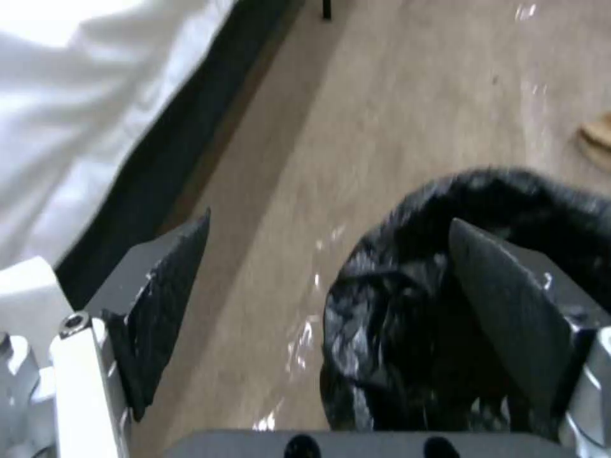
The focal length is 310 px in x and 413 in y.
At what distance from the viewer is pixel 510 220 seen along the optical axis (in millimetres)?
257

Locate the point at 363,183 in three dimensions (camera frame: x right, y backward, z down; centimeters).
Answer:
(11.4, -60.3, -6.4)

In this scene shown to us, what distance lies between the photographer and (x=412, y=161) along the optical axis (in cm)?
61.6

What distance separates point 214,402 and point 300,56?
631 mm

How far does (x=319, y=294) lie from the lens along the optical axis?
0.519 meters

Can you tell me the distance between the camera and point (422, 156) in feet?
2.033

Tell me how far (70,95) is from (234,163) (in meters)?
0.432

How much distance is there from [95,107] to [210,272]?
33.7cm

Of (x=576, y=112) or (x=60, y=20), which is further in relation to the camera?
(x=576, y=112)

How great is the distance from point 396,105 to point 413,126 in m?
0.060

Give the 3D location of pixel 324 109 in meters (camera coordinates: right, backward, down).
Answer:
(0.045, -0.699, -0.198)

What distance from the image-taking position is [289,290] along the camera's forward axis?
0.525m

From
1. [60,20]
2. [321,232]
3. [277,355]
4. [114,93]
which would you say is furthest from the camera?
[321,232]

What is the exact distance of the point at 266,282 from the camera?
21.01 inches

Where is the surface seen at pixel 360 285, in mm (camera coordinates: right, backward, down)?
(41, -231, 33)

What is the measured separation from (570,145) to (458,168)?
0.727 ft

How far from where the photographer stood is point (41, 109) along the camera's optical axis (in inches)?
8.45

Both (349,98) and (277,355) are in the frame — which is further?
(349,98)

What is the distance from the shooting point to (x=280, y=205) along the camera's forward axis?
0.599 metres

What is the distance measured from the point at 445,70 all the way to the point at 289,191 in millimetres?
433

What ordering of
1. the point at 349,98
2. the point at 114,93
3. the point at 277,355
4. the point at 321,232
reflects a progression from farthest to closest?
1. the point at 349,98
2. the point at 321,232
3. the point at 277,355
4. the point at 114,93

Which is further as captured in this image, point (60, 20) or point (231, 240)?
point (231, 240)

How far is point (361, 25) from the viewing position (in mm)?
826
